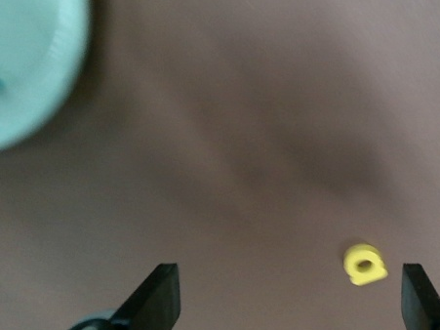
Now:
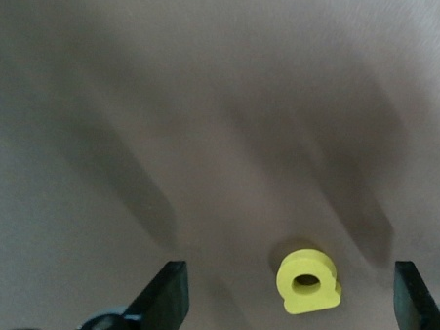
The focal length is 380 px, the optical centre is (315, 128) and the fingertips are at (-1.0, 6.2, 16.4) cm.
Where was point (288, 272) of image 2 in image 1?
[351, 260]
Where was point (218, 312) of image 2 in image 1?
[306, 289]
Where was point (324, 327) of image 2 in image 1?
[378, 291]
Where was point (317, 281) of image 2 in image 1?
[371, 263]
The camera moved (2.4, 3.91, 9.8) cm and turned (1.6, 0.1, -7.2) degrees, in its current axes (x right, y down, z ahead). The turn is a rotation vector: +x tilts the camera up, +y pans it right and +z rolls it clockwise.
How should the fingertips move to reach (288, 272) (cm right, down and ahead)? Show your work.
In image 1: (351, 260)
Lens distortion: small
Corrected for the turn = (351, 260) rotated by (-1.6, -0.1, 7.2) degrees = (333, 275)
Disparity in x = 333 - 288 = 45 px
Pixels from centre = 333 - 315 = 18 px
Depth = (focal length * move right - pixels from centre * move ahead) / disparity = (380 * 2.4 - 18 * 9.8) / 45 = (912 - 176.4) / 45 = 735.6 / 45 = 16.3 cm
Right of the camera = (x - centre x) * depth / focal length = (288 - 315) * 16.3 / 380 = -1.2 cm
Down from the camera = (y - centre y) * depth / focal length = (272 - 128) * 16.3 / 380 = 6.2 cm
From the fingertips = (right, down, depth) - fingertips = (-1.2, 6.2, 16.3) - (-1.0, 6.2, 16.4) = (-0.2, 0.0, -0.1) cm
Between the fingers? yes
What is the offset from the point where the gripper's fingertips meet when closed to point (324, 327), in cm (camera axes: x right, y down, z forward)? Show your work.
In image 1: (378, 291)
Lens distortion: small
Corrected for the turn = (378, 291) rotated by (-1.6, -0.1, 7.2) degrees = (356, 310)
Disparity in x = 356 - 324 = 32 px
Pixels from centre = 356 - 315 = 41 px
Depth = (focal length * move right - pixels from centre * move ahead) / disparity = (380 * 2.4 - 41 * 9.8) / 32 = (912 - 401.8) / 32 = 510.2 / 32 = 15.9 cm
Right of the camera = (x - centre x) * depth / focal length = (324 - 315) * 15.9 / 380 = 0.4 cm
Down from the camera = (y - centre y) * depth / focal length = (327 - 128) * 15.9 / 380 = 8.3 cm
From the fingertips = (right, down, depth) - fingertips = (0.4, 8.3, 15.9) - (-1.0, 6.2, 16.4) = (1.4, 2.1, -0.5) cm
Between the fingers? no
